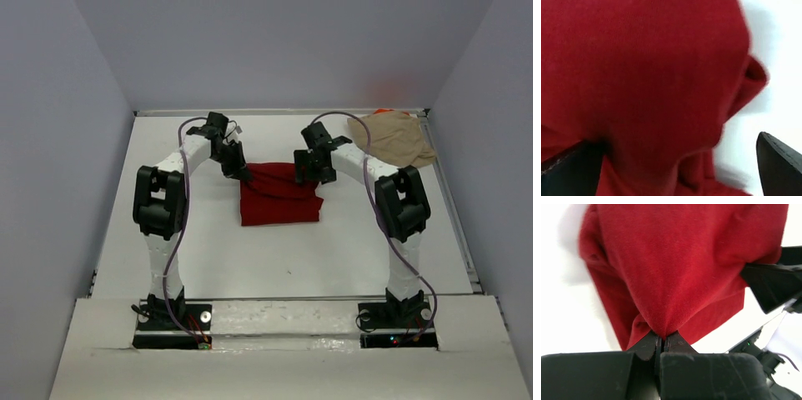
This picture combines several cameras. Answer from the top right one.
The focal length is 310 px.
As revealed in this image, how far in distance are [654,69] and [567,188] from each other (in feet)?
0.18

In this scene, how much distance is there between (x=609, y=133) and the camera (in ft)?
0.44

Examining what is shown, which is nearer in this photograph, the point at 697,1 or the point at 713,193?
the point at 697,1

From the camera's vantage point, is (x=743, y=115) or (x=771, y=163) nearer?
(x=771, y=163)

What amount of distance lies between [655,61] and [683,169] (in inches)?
2.56

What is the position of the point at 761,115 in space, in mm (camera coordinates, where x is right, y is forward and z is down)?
(51, 173, 10)

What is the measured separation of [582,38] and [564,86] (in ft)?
0.07

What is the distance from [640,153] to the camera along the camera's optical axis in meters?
0.14

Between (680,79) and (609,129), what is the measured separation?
0.121ft

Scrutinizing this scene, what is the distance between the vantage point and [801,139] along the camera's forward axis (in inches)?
6.95

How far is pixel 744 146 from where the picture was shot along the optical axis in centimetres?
18.4

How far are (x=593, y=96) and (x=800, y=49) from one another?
10.4 centimetres

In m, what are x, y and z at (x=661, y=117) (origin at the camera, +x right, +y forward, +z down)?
(-0.004, 0.132, 0.008)

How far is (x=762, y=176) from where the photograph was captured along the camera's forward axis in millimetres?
140

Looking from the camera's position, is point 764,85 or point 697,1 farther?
point 764,85

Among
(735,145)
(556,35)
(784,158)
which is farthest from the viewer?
(735,145)

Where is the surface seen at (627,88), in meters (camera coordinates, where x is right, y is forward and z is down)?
(-0.018, 0.128, -0.004)

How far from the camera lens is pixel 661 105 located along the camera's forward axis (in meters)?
0.13

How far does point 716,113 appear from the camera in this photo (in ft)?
0.43

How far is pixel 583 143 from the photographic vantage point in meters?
0.13

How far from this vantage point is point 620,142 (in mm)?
135

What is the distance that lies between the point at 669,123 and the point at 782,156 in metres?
0.05

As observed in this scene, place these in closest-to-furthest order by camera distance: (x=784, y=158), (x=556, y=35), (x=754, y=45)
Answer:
(x=784, y=158), (x=556, y=35), (x=754, y=45)
